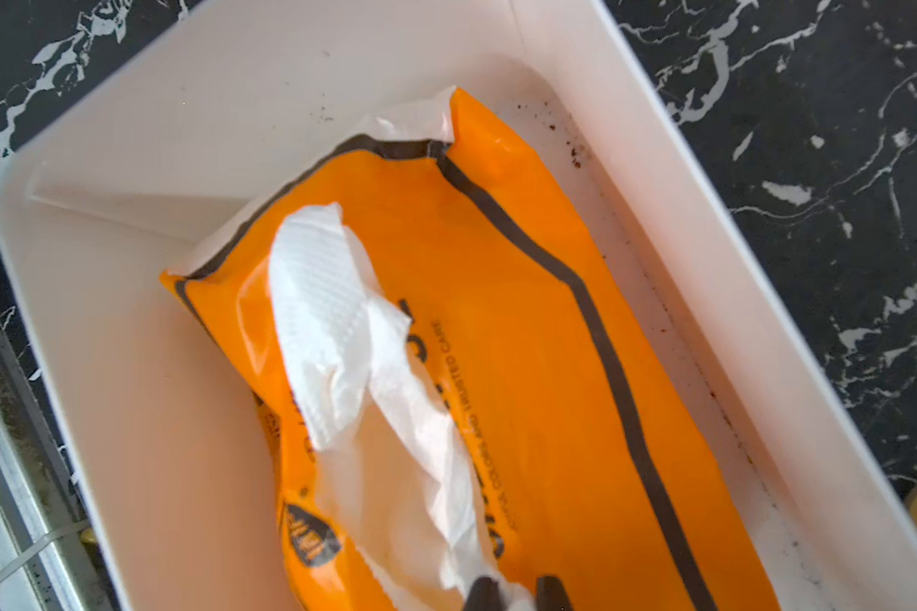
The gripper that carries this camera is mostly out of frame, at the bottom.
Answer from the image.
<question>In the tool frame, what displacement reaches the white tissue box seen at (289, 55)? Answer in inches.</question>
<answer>2.5 inches to the left / 3.4 inches up / 3.3 inches forward</answer>
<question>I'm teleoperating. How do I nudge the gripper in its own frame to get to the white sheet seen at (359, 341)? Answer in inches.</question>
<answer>1.1 inches to the left / 1.7 inches up / 0.6 inches forward</answer>
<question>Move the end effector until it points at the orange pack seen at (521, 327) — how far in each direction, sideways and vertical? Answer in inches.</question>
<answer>0.0 inches to the left / 1.5 inches up</answer>
